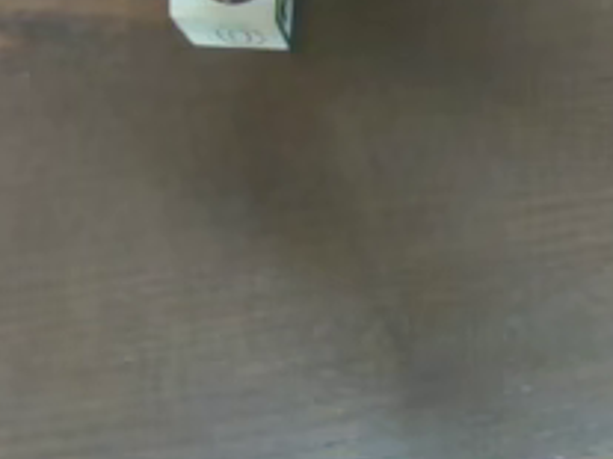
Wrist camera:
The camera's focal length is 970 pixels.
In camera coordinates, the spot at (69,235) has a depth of 31 centimetres.
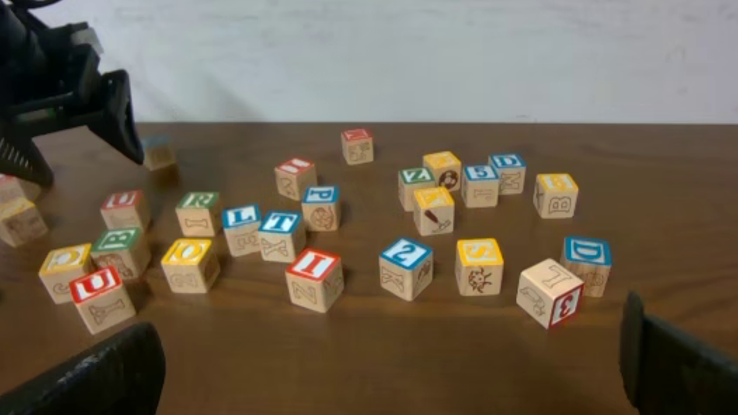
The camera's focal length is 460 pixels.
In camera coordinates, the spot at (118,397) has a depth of 8 centimetres.
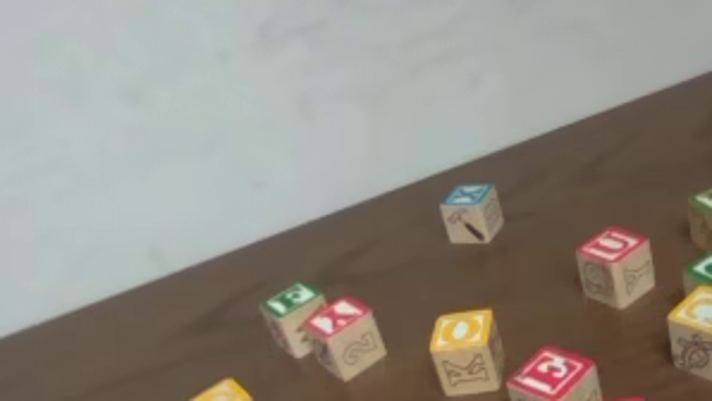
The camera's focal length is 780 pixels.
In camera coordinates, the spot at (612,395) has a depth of 35 centimetres.
